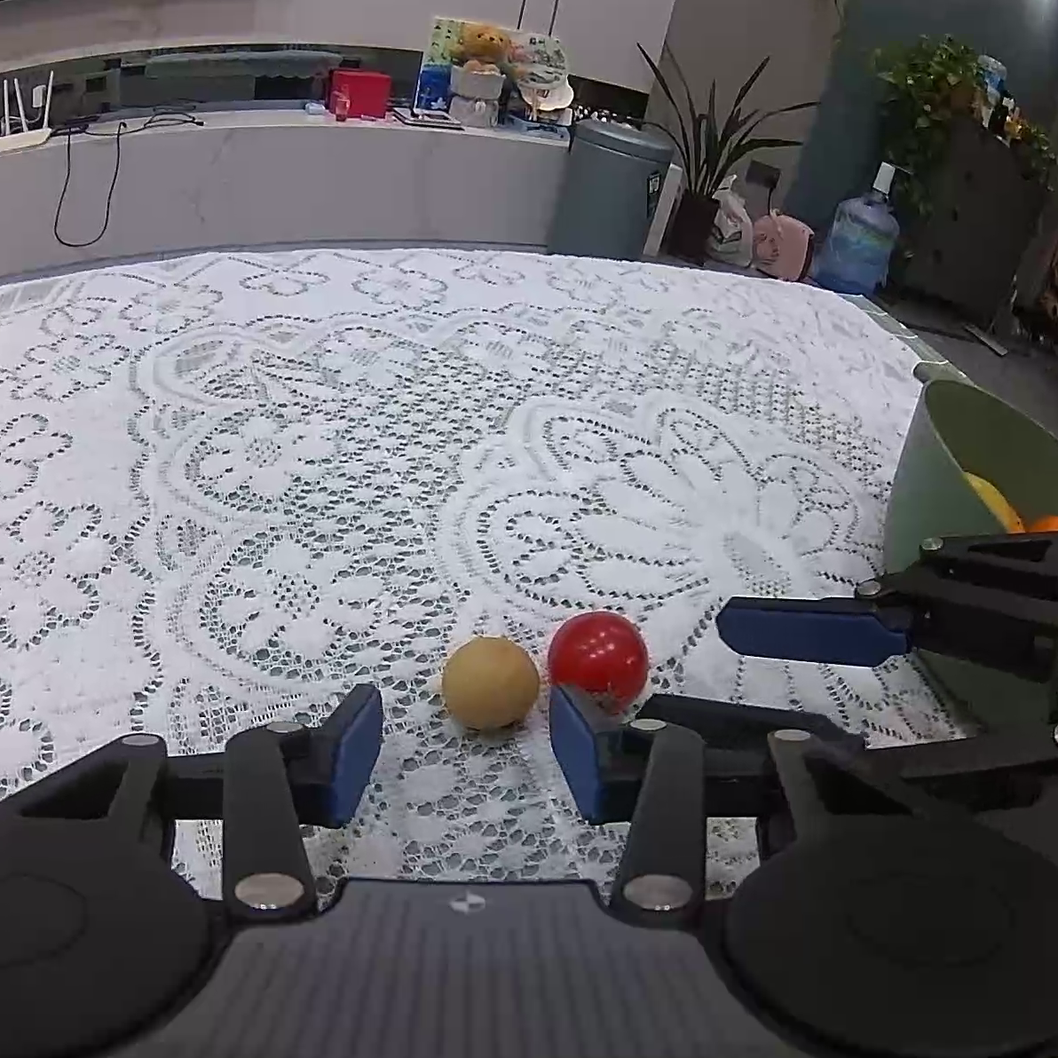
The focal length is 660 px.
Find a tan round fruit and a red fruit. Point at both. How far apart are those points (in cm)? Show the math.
Tan round fruit: at (489, 679), depth ≈ 17.3 cm
Red fruit: at (597, 651), depth ≈ 18.3 cm
Gap across the image ≈ 3.1 cm
Depth gap = 18.3 - 17.3 = 1.0 cm
Straight-line distance = √(gap across the image² + depth gap²) = √(3.1² + 1.0²) = 3.3 cm
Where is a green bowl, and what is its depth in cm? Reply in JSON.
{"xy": [962, 427], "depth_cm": 27.0}
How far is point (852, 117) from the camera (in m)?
1.864
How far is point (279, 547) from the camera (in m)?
0.221
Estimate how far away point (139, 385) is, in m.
0.277
